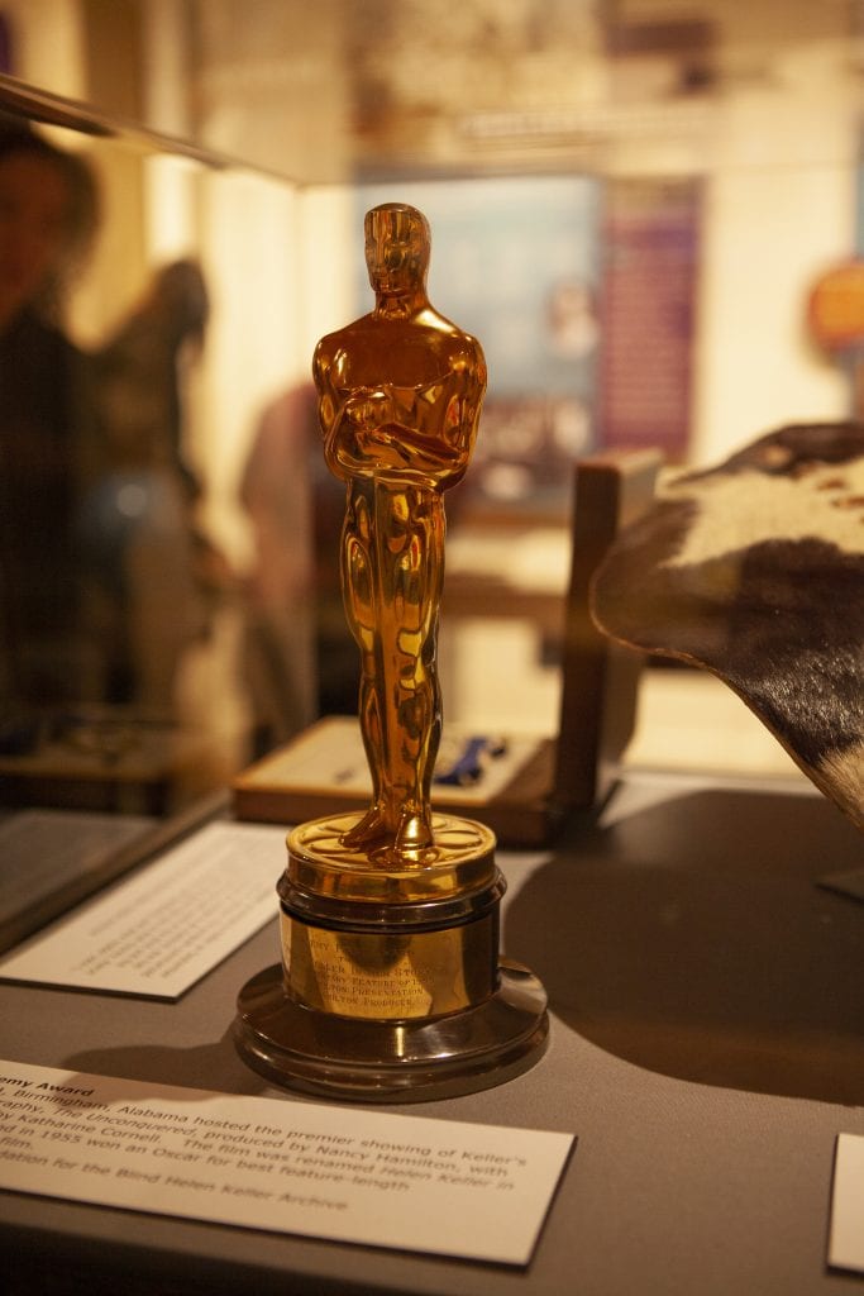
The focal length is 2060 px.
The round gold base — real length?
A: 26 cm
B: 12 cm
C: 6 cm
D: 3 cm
B
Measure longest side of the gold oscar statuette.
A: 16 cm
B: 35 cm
B
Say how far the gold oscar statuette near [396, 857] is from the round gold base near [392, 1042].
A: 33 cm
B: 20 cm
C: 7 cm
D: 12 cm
C
